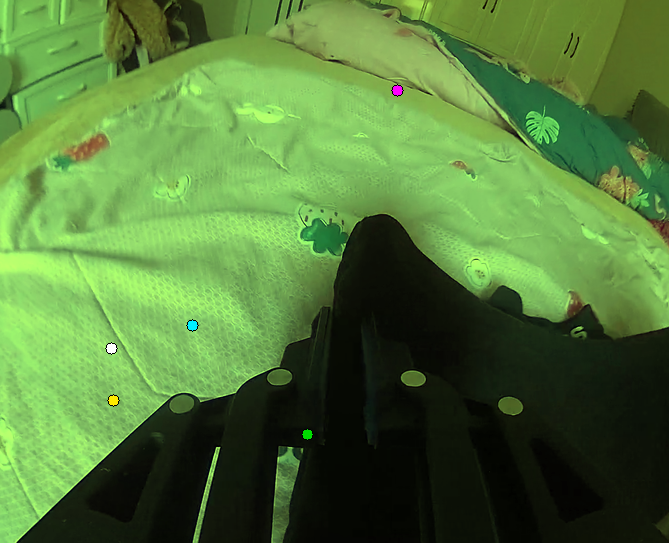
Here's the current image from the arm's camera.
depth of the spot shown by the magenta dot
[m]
I'd estimate 0.764 metres.

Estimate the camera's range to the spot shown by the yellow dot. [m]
The depth is 0.132 metres.

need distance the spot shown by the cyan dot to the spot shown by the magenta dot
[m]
That's roughly 0.840 metres.

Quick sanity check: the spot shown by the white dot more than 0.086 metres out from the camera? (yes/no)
yes

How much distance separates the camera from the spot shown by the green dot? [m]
0.067 metres from the camera.

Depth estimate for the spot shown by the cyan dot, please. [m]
Somewhere near 0.176 metres.

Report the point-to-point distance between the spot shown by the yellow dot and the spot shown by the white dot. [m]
My estimate is 0.032 metres.

